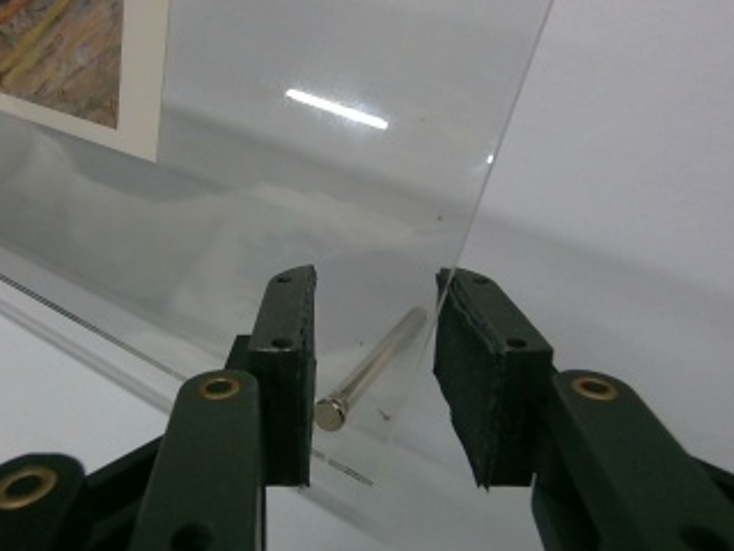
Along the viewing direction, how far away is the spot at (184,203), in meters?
Close to 0.208m.

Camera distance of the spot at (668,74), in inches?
Close to 9.7in.

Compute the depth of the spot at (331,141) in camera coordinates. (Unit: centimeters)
About 22.3cm from the camera.

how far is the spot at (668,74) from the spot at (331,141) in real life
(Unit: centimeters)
Close to 16.6cm.

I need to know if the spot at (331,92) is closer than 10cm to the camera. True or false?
false

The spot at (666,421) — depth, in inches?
Looks like 6.1in.

